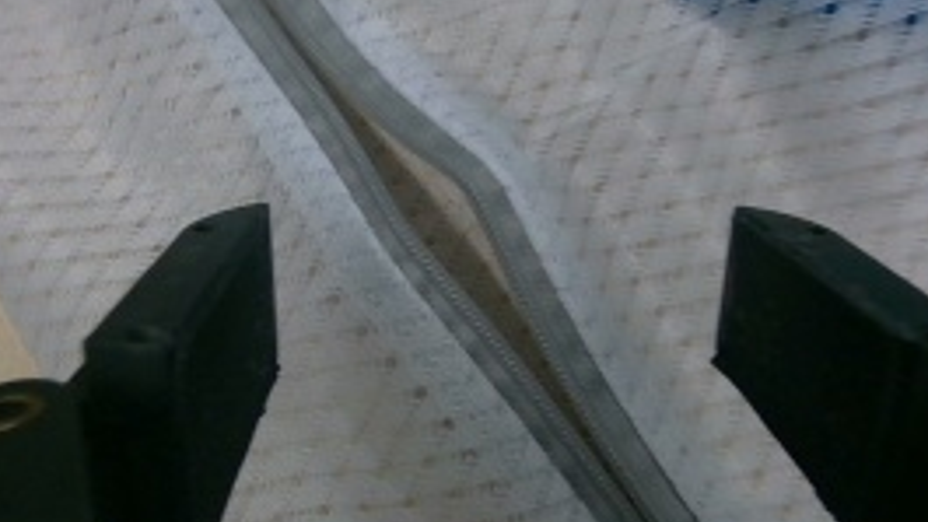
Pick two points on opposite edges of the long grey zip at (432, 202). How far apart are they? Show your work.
Physical size ≈ 2.3 cm
Endpoints: (381, 241), (482, 165)
Apparent size = √((482 − 381)² + (241 − 165)²) = 126 px
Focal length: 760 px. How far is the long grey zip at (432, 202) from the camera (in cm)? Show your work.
Distance from the camera = focal length × physical size ÷ apparent size = 760 × 2.3 ÷ 126 = 13.9 cm
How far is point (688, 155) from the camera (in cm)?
14.1
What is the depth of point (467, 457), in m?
0.14
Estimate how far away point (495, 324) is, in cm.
14.1
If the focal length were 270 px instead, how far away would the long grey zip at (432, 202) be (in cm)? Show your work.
Distance from the camera = focal length × physical size ÷ apparent size = 270 × 2.3 ÷ 126 = 4.9 cm
